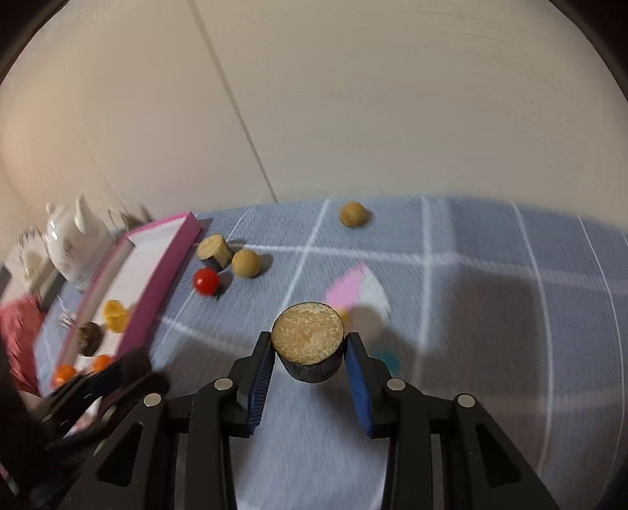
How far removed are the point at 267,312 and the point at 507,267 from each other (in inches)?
7.75

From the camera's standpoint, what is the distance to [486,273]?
14.8 cm

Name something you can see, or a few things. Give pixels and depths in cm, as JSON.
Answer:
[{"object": "cut stub", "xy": [308, 339], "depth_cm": 11.1}]

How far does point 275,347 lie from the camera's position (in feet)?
0.36

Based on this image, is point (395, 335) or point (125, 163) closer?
point (395, 335)

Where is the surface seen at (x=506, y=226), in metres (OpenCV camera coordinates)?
(0.183, -0.044, 0.166)

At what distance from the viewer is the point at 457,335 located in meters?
0.13

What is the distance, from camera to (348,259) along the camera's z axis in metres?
0.20

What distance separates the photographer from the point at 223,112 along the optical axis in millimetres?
213

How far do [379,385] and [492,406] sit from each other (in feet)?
0.29

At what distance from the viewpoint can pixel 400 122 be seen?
0.573ft

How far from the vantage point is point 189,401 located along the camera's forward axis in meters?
0.07

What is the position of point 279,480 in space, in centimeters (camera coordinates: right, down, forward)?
(-1.8, 12.2, 10.3)

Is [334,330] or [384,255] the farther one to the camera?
[384,255]

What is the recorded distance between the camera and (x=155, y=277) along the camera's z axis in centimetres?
22.3

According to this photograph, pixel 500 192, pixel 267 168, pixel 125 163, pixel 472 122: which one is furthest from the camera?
pixel 125 163

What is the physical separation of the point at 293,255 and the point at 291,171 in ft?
0.35

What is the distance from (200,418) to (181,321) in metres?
0.17
